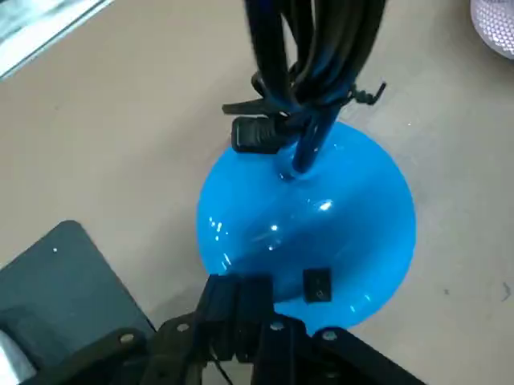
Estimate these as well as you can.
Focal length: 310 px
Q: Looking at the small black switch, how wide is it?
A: 0.6 inches
